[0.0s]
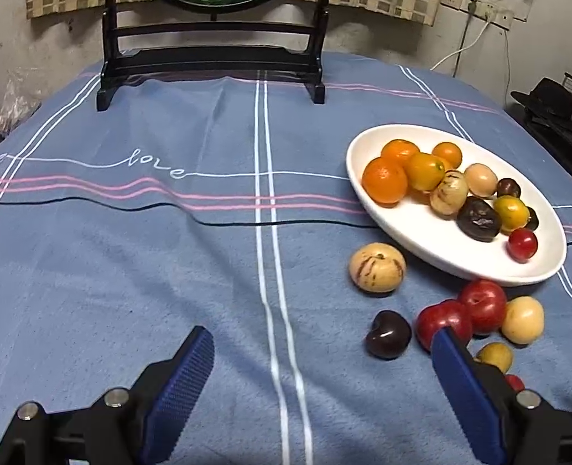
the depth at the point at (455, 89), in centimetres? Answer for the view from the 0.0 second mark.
roughly 60.5 cm
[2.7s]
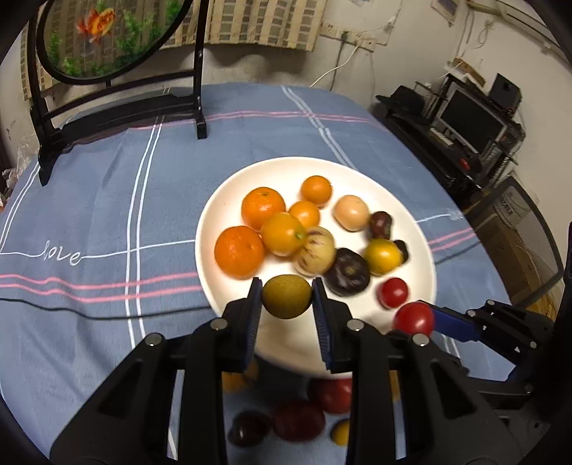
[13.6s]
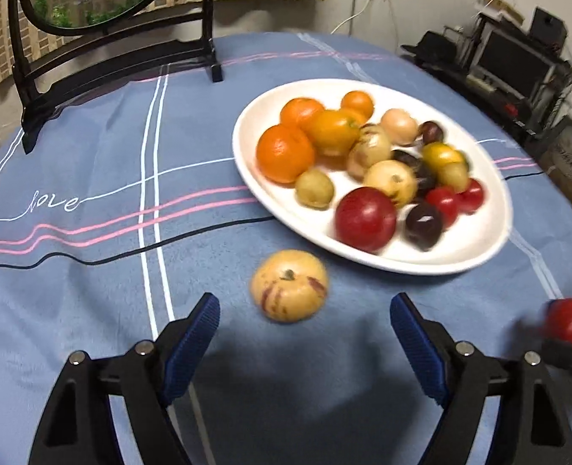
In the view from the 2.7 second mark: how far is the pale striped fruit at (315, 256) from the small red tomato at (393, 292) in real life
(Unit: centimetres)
roughly 8.7 cm
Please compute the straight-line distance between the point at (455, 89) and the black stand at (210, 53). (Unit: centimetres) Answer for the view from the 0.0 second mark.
roughly 49.1 cm
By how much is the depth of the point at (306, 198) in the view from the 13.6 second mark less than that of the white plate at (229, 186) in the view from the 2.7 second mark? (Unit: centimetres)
5.3 cm
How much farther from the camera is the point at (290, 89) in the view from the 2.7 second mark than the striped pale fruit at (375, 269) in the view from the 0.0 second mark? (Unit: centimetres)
25.8 cm
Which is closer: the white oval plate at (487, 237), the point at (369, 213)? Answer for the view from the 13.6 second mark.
the point at (369, 213)
